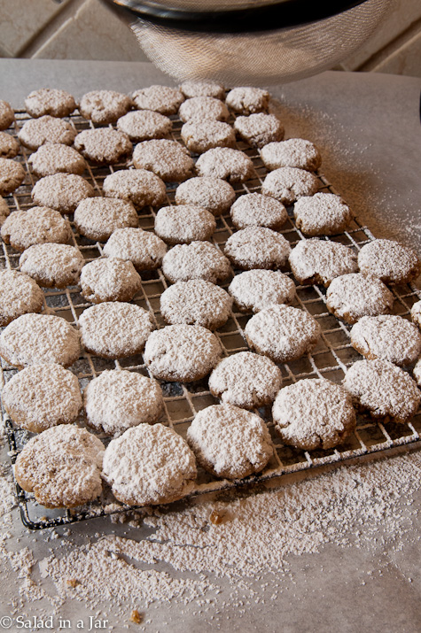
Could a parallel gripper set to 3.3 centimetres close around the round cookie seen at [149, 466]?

No

